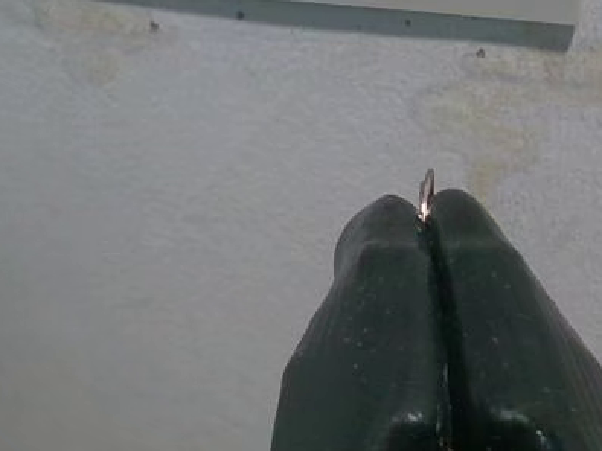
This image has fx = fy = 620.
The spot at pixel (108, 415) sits fifty-one centimetres from the camera.
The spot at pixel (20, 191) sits forty-four centimetres from the camera.
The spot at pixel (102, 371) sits forty-nine centimetres from the camera.
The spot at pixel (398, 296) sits seven centimetres from the camera.
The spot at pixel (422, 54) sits twenty-six centimetres from the camera.
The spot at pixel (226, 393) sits forty-three centimetres from the camera.
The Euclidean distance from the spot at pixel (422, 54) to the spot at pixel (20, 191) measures thirty centimetres.
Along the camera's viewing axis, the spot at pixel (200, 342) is forty-two centimetres out.
